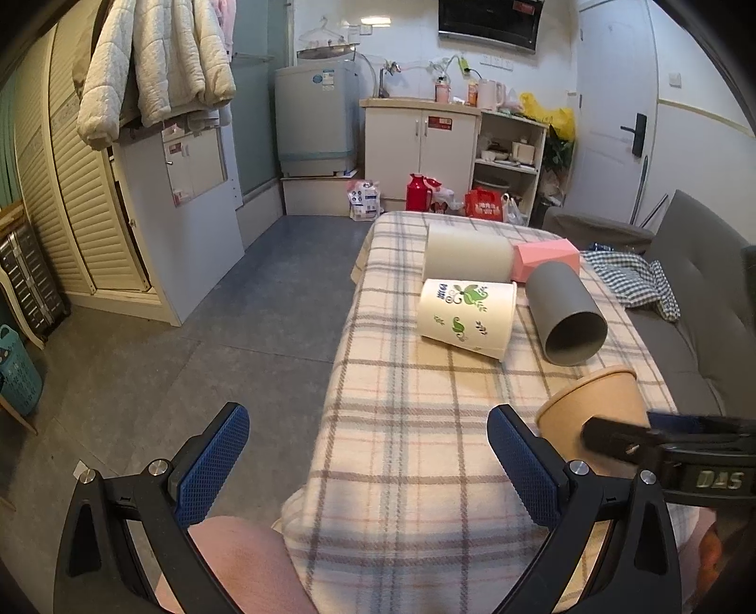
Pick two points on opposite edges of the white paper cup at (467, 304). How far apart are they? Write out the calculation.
Real size ~ 5.8 cm
Edge pixels: (459, 347), (472, 281)
Size in the image = sqrt((472 - 459)**2 + (347 - 281)**2) = 67 px
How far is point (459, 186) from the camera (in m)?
1.699
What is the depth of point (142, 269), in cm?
99.2
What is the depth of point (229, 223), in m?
1.296
